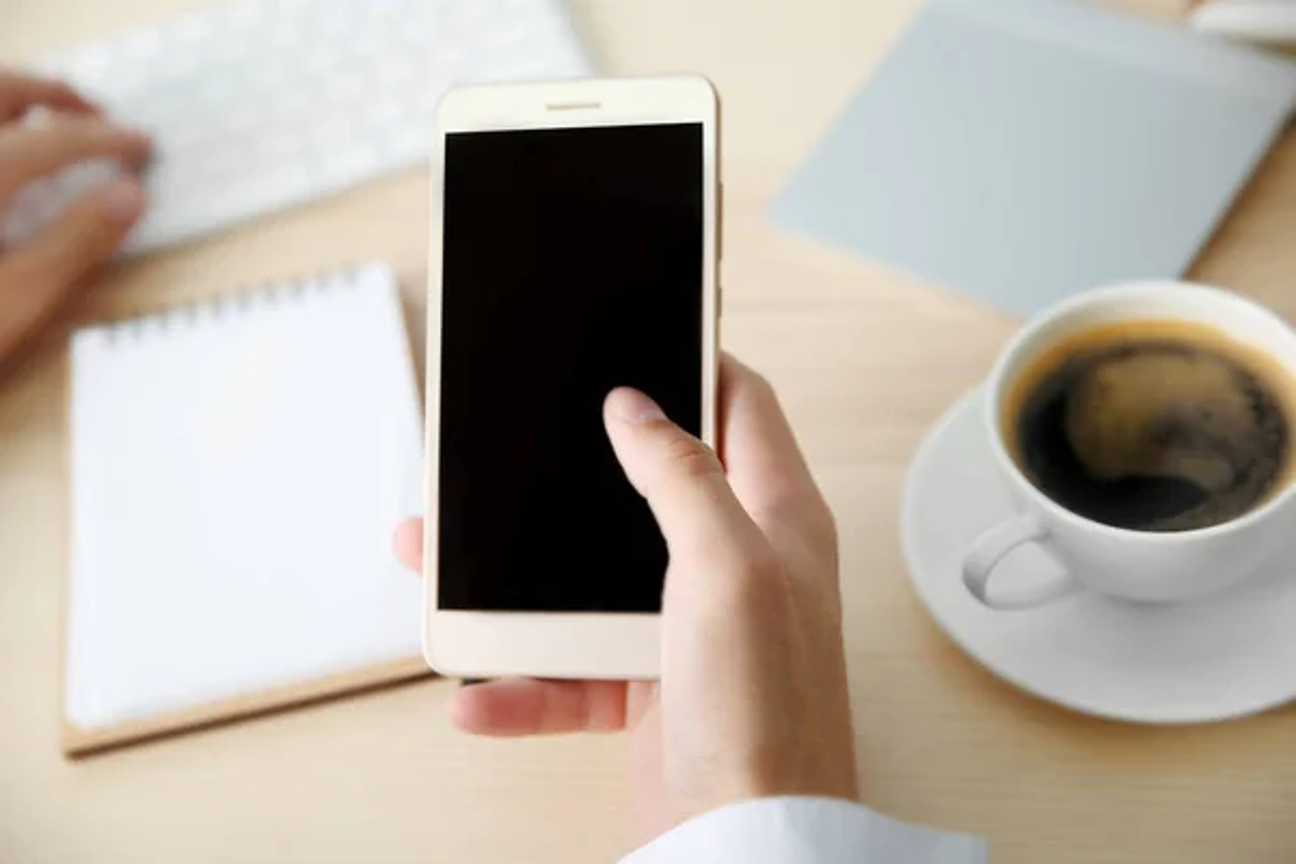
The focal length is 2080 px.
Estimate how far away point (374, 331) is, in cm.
68.2
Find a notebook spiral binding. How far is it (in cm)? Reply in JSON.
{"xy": [230, 303], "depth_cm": 70.1}
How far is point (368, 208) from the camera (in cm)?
72.7
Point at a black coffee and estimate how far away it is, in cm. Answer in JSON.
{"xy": [1152, 426], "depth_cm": 59.1}
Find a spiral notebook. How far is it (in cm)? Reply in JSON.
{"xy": [240, 506], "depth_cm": 64.7}
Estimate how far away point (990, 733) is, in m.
0.578
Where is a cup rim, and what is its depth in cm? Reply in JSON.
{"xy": [1072, 309], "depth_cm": 59.1}
